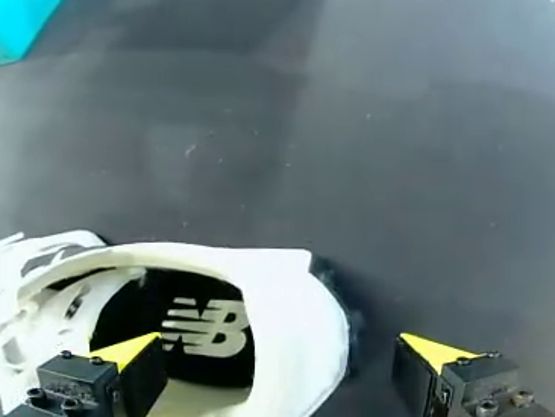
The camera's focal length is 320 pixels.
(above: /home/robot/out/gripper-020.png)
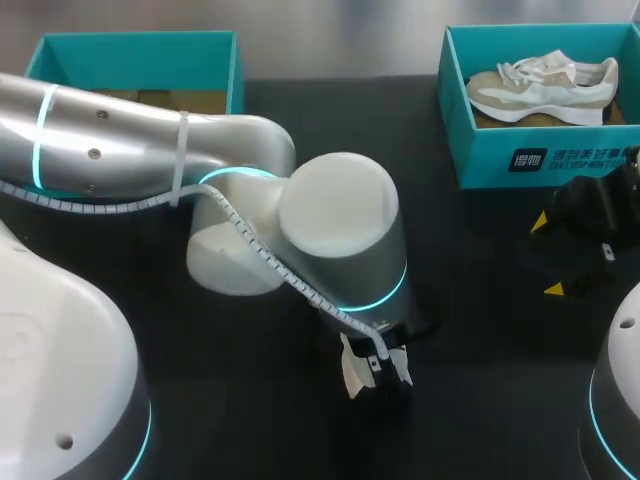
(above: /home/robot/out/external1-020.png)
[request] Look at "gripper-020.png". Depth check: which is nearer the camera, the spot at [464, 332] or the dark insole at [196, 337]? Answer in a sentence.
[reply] Of the spot at [464, 332] and the dark insole at [196, 337], the one in front from the camera's view is the dark insole at [196, 337].
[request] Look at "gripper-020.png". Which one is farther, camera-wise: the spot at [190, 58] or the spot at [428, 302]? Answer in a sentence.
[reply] Of the spot at [190, 58] and the spot at [428, 302], the more remote from the camera is the spot at [190, 58].
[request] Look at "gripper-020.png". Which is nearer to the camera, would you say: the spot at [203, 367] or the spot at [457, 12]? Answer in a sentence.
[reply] Of the two, the spot at [203, 367] and the spot at [457, 12], the one nearest the camera is the spot at [203, 367].
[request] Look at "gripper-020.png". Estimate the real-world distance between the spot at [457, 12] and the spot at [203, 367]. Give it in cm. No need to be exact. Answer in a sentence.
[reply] The distance of the spot at [457, 12] from the spot at [203, 367] is about 36 cm.
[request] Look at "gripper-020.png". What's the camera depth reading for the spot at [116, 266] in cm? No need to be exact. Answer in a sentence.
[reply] The spot at [116, 266] is at a depth of 12 cm.
